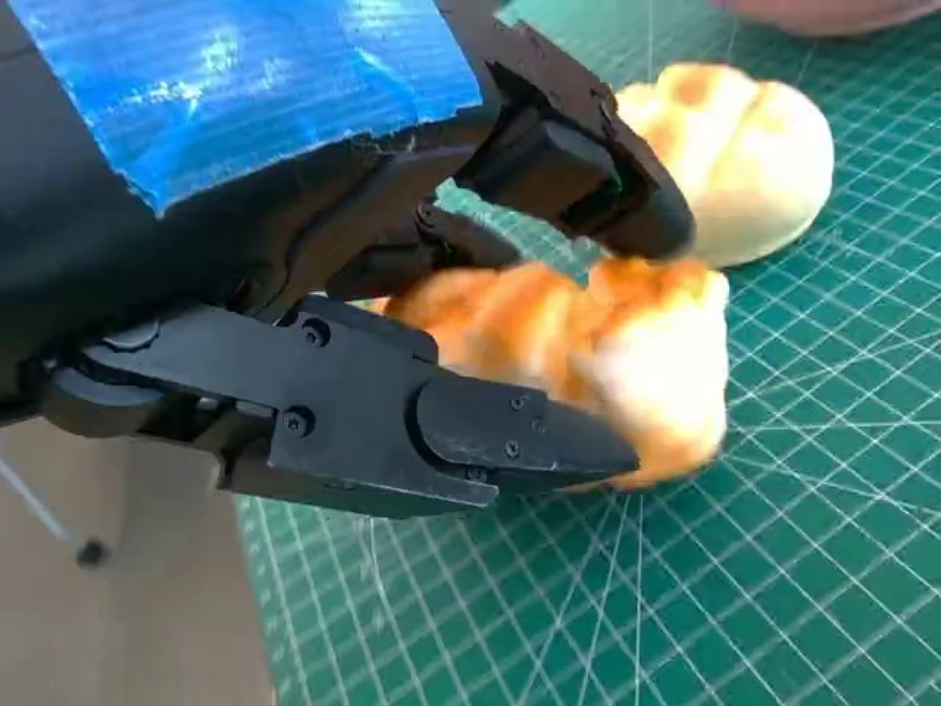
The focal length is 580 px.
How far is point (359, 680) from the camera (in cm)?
15.5
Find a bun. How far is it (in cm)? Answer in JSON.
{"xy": [743, 161], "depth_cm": 17.0}
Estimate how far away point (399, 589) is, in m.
0.167
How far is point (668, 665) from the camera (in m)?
0.130
